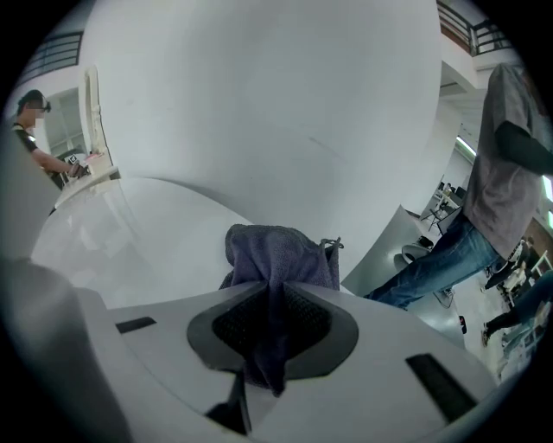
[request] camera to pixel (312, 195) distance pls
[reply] The depth is 21.4 centimeters.
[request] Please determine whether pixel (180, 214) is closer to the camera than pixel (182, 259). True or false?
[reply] False
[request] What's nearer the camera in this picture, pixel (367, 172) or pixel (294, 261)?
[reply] Pixel (294, 261) is closer.
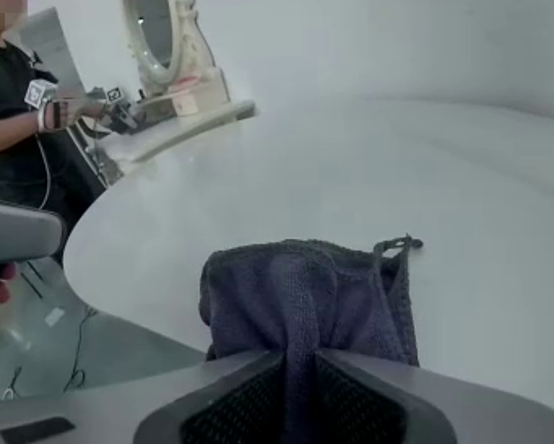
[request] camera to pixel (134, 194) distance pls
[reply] The depth is 36.5 centimeters.
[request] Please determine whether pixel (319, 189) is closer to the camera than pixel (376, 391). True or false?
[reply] False
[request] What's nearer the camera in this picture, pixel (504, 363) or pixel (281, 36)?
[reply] Pixel (504, 363) is closer.
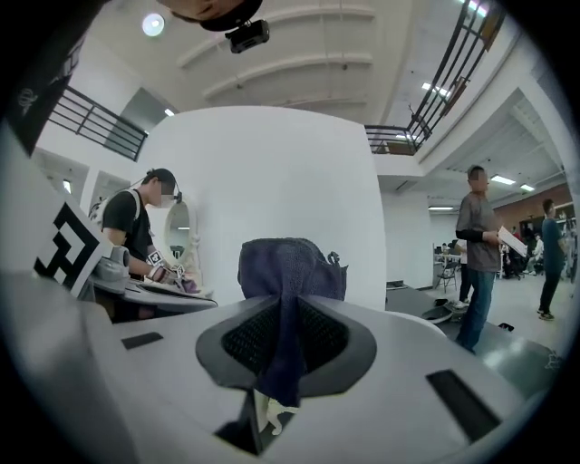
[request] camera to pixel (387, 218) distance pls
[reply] The depth is 321.8 centimeters.
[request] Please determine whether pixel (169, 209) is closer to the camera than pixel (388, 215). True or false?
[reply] True
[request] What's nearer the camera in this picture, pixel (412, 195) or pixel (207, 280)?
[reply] Pixel (207, 280) is closer.
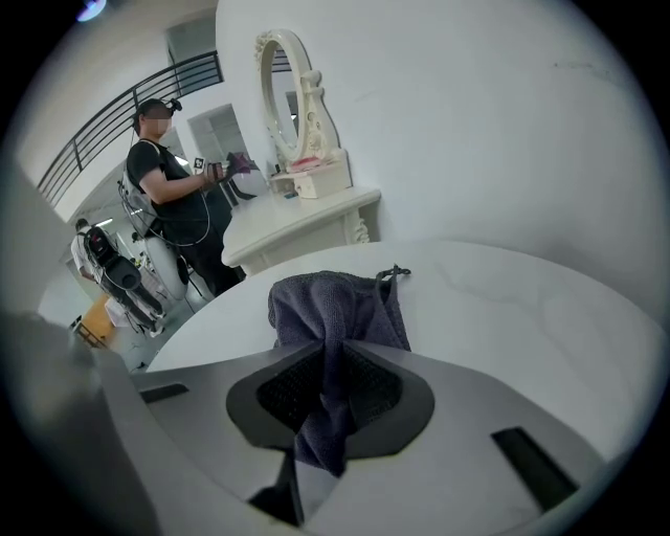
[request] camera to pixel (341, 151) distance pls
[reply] The depth is 44.4 centimeters.
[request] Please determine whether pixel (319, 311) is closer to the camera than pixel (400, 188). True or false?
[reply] True
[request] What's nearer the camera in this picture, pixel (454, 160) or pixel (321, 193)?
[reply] Pixel (454, 160) is closer.
